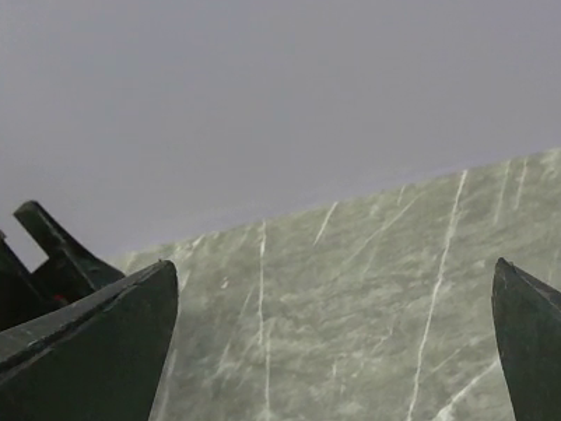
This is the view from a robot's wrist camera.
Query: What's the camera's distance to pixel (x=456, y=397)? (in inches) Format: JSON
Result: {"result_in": 15.8}
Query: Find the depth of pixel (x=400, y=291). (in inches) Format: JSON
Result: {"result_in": 19.5}
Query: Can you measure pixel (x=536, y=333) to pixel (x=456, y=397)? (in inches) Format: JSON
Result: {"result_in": 12.9}
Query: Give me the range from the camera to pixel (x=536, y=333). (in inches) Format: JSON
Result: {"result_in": 4.2}
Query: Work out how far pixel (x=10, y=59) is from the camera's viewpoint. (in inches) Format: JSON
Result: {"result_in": 22.6}
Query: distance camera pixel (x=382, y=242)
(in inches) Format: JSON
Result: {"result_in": 21.7}
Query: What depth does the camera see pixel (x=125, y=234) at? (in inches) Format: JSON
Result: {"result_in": 28.9}
